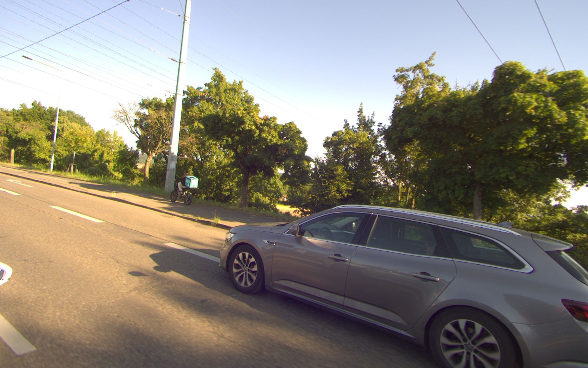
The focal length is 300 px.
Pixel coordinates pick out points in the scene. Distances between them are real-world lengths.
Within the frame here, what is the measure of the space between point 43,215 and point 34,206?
5.60 ft

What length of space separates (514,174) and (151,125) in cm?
2317

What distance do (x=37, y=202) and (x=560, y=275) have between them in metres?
12.8

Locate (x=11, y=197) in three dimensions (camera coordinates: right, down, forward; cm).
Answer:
(-989, 17, 1053)

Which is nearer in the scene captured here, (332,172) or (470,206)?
(470,206)

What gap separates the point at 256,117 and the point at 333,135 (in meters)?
3.52

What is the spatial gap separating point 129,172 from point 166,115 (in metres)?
7.84

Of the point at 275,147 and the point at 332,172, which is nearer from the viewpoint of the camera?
the point at 275,147

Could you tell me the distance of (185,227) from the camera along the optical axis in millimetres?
9274

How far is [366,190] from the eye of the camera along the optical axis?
16774 millimetres

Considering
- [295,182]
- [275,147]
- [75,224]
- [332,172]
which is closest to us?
[75,224]

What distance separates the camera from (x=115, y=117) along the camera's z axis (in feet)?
63.0

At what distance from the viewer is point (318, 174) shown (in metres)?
19.8

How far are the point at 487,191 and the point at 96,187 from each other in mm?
19697

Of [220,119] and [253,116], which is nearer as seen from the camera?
[253,116]

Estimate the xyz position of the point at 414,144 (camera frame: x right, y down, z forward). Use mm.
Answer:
(4605, -1784, 11708)

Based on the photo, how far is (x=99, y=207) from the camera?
11035 millimetres

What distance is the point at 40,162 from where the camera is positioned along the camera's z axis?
33227 mm

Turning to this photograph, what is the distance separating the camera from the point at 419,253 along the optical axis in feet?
10.6

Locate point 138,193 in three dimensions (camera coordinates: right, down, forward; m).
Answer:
(-8.89, 0.04, 17.17)

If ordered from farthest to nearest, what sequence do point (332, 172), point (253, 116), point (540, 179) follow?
point (332, 172) > point (253, 116) > point (540, 179)

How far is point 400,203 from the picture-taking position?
13.0 m

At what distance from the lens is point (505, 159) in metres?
8.53
